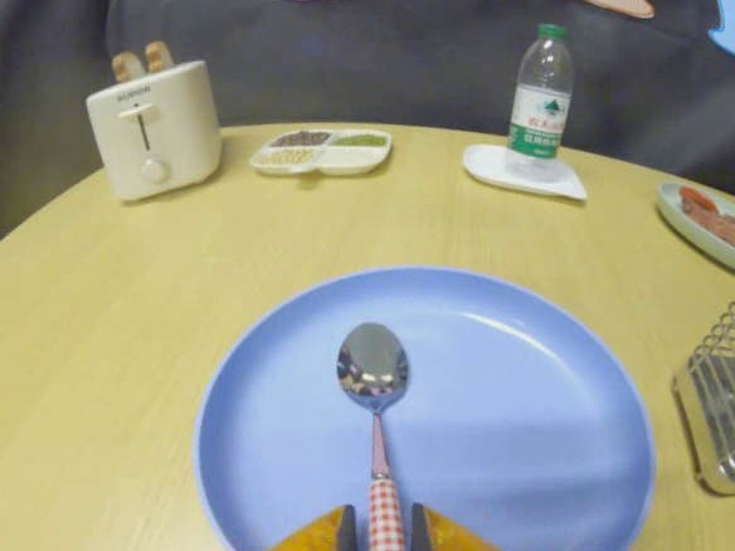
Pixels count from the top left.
- Which of these is closer to the viewer: the white tray at (524, 174) or the wooden table at (56, 385)? Answer in a sentence.
- The nearer to the camera, of the white tray at (524, 174) and the wooden table at (56, 385), is the wooden table.
- How far is the surface at (651, 347) from me, looking through this camera? Round it. Tell me briefly.
- The surface at (651, 347) sits 22 cm from the camera.
- Say the depth of the small divided dish at (321, 151). Round it. Answer in a sentence.
- The small divided dish at (321, 151) is at a depth of 46 cm.
- Determine whether the cream toaster at (152, 126) is positioned farther from the camera than the blue plate at (534, 410). (yes/no)
- yes
- Please compute the straight-line distance between the cream toaster at (152, 126) and the white tray at (524, 174). Round it. Answer in a sentence.
- A string stretched from the cream toaster at (152, 126) to the white tray at (524, 174) would measure 41 cm.
